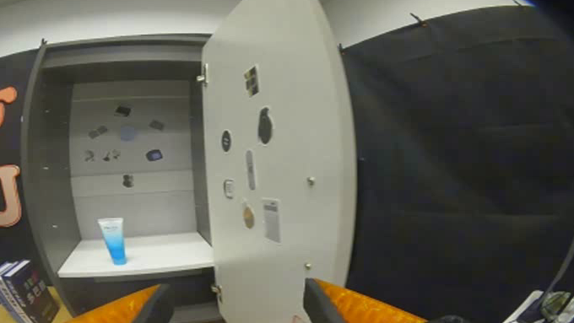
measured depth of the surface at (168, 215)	732 mm
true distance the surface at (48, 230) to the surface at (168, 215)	375 mm
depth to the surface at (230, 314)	490 mm
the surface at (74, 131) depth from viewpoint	602 mm
